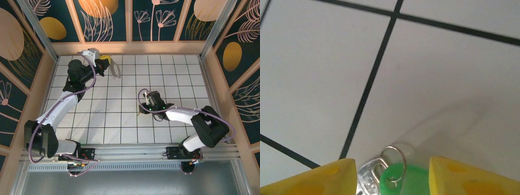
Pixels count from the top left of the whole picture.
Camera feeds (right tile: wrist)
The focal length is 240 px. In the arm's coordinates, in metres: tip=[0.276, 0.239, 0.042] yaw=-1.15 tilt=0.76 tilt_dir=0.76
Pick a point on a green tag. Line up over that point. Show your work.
Green tag: at (409, 194)
Going straight down, the gripper lands at: (410, 163)
Error right in the picture: about -0.001 m
Error up in the picture: about -0.015 m
Picture right, in the arm's axes = (cos(yaw), sin(yaw)) = (cos(-1.15), sin(-1.15)) = (0.408, -0.913)
Picture up, in the arm's axes = (-sin(yaw), cos(yaw)) = (0.913, 0.408)
Move = error right * picture right + error up * picture up = -0.001 * (0.408, -0.913) + (-0.015) * (0.913, 0.408) = (-0.014, -0.005) m
Target = tip + move = (0.276, 0.239) + (-0.014, -0.005) = (0.262, 0.234) m
Length of the move = sqrt((-0.014)^2 + (-0.005)^2) = 0.015 m
Lined up before the move (within 0.02 m)? 0.015 < 0.02, so yes
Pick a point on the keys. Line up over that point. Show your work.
Keys: at (369, 183)
Going straight down, the gripper lands at: (410, 163)
Error right in the picture: about -0.023 m
Error up in the picture: about -0.010 m
Picture right, in the arm's axes = (cos(yaw), sin(yaw)) = (cos(-1.15), sin(-1.15)) = (0.408, -0.913)
Picture up, in the arm's axes = (-sin(yaw), cos(yaw)) = (0.913, 0.408)
Move = error right * picture right + error up * picture up = -0.023 * (0.408, -0.913) + (-0.010) * (0.913, 0.408) = (-0.019, 0.017) m
Target = tip + move = (0.276, 0.239) + (-0.019, 0.017) = (0.257, 0.256) m
Length of the move = sqrt((-0.019)^2 + 0.017^2) = 0.025 m
Lined up before the move (within 0.02 m)? 0.025 >= 0.02, so no
